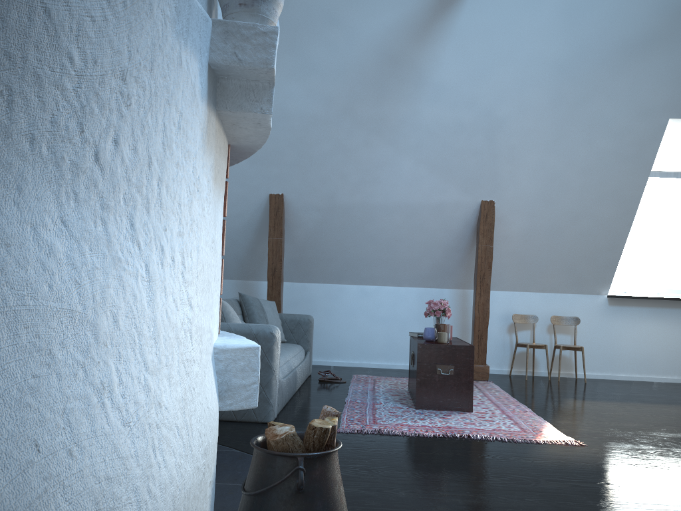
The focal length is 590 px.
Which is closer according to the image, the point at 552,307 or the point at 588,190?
the point at 588,190

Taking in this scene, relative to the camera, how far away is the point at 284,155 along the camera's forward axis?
5975mm

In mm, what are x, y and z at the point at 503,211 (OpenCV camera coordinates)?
(1714, -457, 6192)

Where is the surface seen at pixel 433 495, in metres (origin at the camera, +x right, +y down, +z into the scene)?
(0.39, 1.01, 2.49)

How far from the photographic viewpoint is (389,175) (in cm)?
603

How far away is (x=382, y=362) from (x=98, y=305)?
234 inches

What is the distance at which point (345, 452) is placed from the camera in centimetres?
311

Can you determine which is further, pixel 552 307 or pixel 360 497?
pixel 552 307

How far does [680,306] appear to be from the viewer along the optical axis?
6705mm

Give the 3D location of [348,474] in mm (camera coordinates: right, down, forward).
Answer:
(36, 1015, 2740)

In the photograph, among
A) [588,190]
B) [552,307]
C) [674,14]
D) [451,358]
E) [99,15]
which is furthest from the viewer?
[552,307]

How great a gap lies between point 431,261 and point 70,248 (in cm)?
577

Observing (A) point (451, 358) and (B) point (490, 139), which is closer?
(A) point (451, 358)

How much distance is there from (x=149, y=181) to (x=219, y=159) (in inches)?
22.9

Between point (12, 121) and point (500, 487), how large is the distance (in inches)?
95.4

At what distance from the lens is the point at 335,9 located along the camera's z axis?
510cm

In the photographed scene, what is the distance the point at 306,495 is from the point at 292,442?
17 cm

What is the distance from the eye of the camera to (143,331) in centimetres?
121

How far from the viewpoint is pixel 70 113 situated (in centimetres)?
113

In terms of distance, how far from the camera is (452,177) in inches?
236

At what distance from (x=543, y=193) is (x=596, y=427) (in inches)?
107

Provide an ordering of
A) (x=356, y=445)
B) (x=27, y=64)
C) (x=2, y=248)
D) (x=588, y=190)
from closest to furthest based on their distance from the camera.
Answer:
(x=2, y=248), (x=27, y=64), (x=356, y=445), (x=588, y=190)

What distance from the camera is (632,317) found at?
6724 mm
